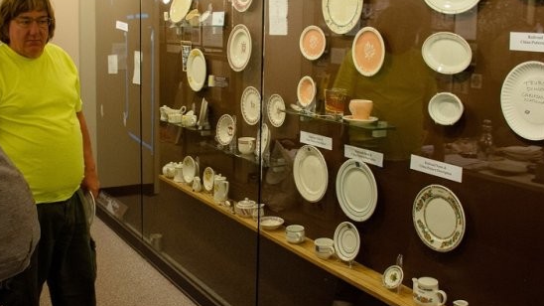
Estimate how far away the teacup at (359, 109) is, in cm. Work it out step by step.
Opposite edges: (348, 107), (373, 107)
Actual span ≈ 9.5 cm
Span in pixels = 373 - 348 = 25 px
Focal length ≈ 550 px
Distance = focal length × actual span / span in pixels = 550 × 9.5 / 25 = 209.0 cm
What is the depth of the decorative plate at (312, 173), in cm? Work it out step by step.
Opposite edges: (310, 145), (310, 202)
Actual span ≈ 25.8 cm
Span in pixels = 202 - 145 = 57 px
Distance = focal length × actual span / span in pixels = 550 × 25.8 / 57 = 248.9 cm
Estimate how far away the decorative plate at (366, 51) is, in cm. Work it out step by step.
Opposite edges: (367, 26), (367, 77)
Actual span ≈ 19.9 cm
Span in pixels = 77 - 26 = 51 px
Distance = focal length × actual span / span in pixels = 550 × 19.9 / 51 = 214.6 cm
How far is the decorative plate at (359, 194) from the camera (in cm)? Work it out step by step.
Opposite edges: (356, 159), (356, 222)
Actual span ≈ 25.6 cm
Span in pixels = 222 - 159 = 63 px
Distance = focal length × actual span / span in pixels = 550 × 25.6 / 63 = 223.5 cm
